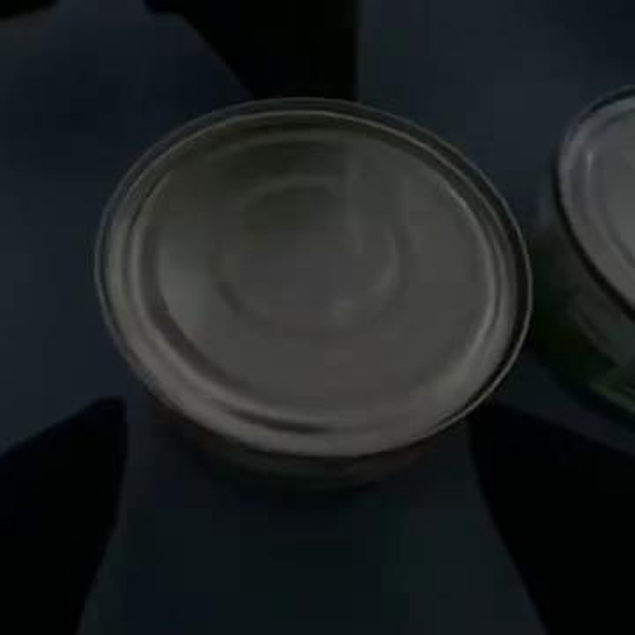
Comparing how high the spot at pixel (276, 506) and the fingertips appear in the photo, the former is lower.
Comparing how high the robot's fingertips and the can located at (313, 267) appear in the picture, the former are lower.
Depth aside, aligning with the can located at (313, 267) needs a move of 0 centimetres right and 3 centimetres up.
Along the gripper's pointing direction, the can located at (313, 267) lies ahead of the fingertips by 1 centimetre.
